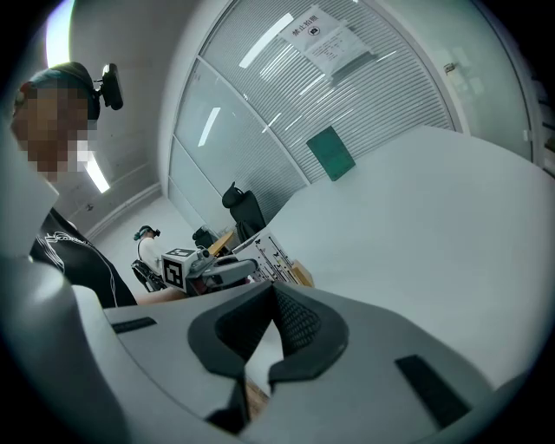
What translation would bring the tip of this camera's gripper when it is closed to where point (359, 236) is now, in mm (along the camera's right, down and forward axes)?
(200, -14, 163)

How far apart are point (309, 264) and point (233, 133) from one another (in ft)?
4.161

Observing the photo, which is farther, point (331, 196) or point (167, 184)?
point (167, 184)

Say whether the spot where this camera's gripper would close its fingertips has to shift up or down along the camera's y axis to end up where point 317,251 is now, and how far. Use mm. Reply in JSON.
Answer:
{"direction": "down", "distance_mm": 33}

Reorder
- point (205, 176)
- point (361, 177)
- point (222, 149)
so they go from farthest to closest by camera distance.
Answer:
point (205, 176) > point (222, 149) > point (361, 177)

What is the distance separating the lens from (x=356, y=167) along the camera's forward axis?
0.603 m

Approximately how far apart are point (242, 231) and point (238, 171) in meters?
0.652

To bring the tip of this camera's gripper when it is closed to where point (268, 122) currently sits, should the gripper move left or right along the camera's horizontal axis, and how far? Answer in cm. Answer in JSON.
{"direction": "left", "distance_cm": 4.9}

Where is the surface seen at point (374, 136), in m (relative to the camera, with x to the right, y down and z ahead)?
(0.594, -0.501, 0.599)

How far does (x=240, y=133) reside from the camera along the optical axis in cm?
102.2

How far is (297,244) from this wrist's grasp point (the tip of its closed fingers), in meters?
0.332

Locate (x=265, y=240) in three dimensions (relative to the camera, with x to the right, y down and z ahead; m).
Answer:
(-0.018, 0.038, 0.231)

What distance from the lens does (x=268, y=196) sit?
51.86 inches

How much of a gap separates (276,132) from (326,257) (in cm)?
96.1

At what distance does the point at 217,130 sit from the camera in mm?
1111

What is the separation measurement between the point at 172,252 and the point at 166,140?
95.66 inches

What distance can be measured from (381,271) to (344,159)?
650 millimetres

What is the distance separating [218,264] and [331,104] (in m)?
0.991

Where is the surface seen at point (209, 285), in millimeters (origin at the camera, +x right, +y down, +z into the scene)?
(-131, 131, 225)

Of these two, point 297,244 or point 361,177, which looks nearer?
point 297,244

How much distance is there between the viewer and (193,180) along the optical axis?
6.052 ft

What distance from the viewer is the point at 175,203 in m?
2.924

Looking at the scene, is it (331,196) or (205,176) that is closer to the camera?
(331,196)

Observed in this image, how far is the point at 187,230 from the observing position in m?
3.267

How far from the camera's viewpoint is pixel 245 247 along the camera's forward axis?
242mm

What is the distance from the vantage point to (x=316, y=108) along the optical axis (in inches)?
26.20

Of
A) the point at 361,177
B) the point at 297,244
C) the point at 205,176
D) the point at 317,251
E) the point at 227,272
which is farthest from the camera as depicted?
the point at 205,176
